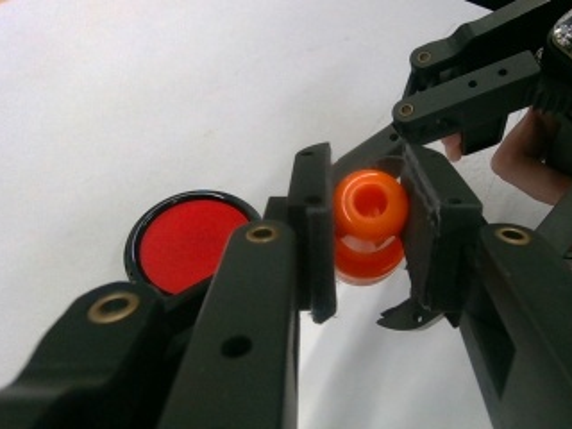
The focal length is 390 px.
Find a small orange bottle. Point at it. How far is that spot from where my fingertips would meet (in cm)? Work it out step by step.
Where the fingertips would meet: pixel (356, 197), depth ≈ 10.8 cm
Small orange bottle: pixel (369, 193), depth ≈ 10.5 cm
Forward = object depth − fingertip depth = 10.5 − 10.8 = -0.3 cm
Right of the fingertips ≈ 0.3 cm
Down from the fingertips ≈ -0.1 cm
Total distance = √(forward² + right² + down²) = √((-0.3)² + 0.3² + (-0.1)²) = 0.4 cm
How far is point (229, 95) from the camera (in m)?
0.276
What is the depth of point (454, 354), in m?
0.193
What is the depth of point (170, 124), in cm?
25.1
